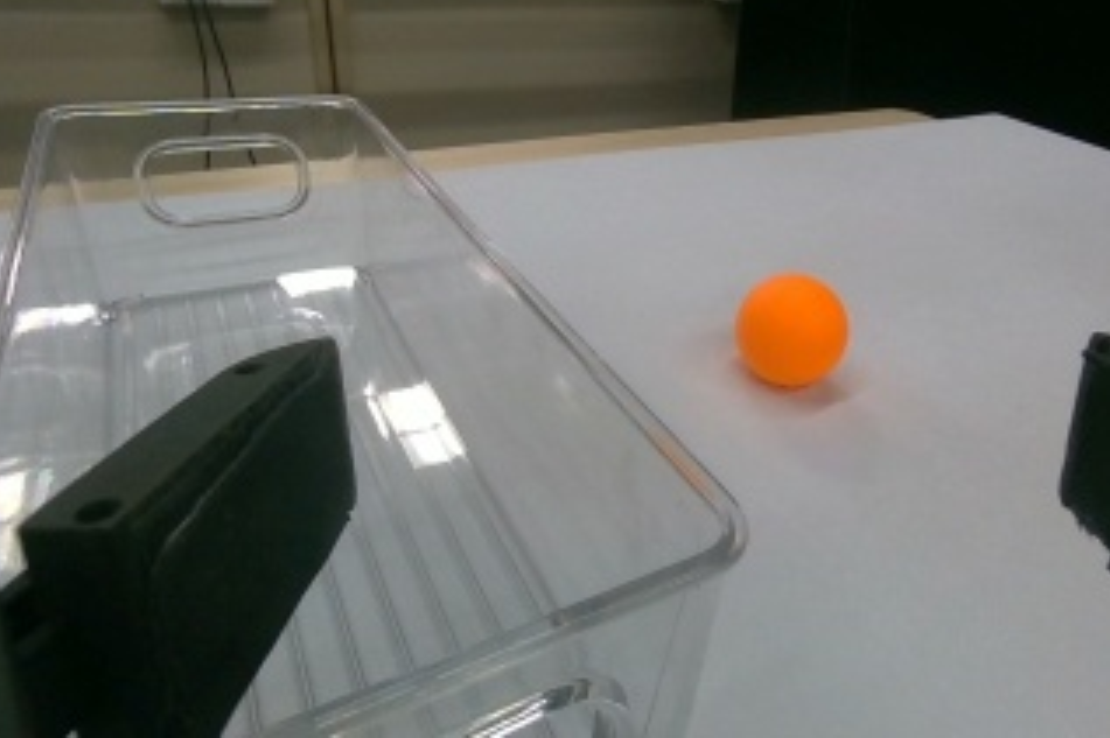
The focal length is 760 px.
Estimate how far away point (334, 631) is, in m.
0.177
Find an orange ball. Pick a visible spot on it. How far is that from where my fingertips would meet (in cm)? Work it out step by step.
Where the fingertips would meet: at (695, 368), depth: about 11.4 cm
Orange ball: at (793, 313), depth: about 26.0 cm
Ahead = object depth - fingertip depth = 26.0 - 11.4 = 14.6 cm
Right of the fingertips: about 4.6 cm
Down from the fingertips: about -0.9 cm
Straight-line distance = sqrt(ahead^2 + right^2 + down^2) = sqrt(14.6^2 + 4.6^2 + (-0.9)^2) = 15.3 cm
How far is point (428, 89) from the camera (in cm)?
154.0
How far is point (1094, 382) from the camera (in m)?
0.079
